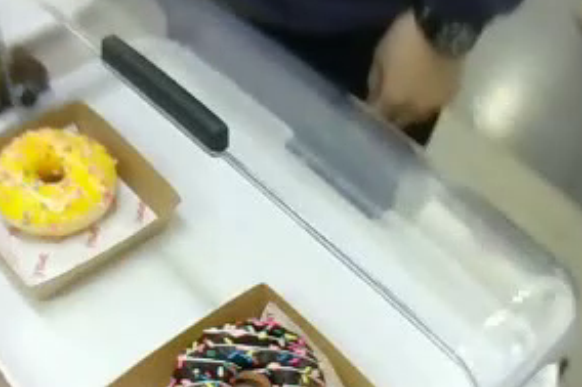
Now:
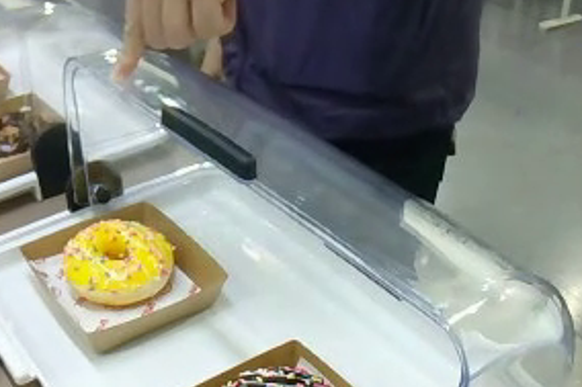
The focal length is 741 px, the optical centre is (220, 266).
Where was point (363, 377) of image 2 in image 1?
[335, 312]
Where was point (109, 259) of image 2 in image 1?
[43, 182]
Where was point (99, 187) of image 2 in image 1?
[23, 88]
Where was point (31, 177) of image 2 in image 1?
out of view
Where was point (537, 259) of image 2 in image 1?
[479, 76]
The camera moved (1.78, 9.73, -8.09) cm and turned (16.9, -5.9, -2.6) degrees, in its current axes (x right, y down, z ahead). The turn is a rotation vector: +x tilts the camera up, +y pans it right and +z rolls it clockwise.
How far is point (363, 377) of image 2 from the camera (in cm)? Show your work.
Match in image 1: (335, 312)
Lens distortion: small
Corrected for the turn = (335, 312) rotated by (-16.9, 5.9, 2.6) degrees = (418, 554)
Disparity in y = 554 − 377 = 177 px
Pixels from centre = 554 − 266 = 288 px
Depth = (focal length × move down − pixels from centre × move ahead) ÷ disparity = (741 × 9.73 − 288 × (-8.09)) ÷ 177 = (7209.93 − (-2329.92)) ÷ 177 = 9539.85 ÷ 177 = 53.9 cm
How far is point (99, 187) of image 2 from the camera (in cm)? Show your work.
Match in image 1: (23, 88)
Lens distortion: too large to triangulate
Depth by eye ≈ 67.2 cm
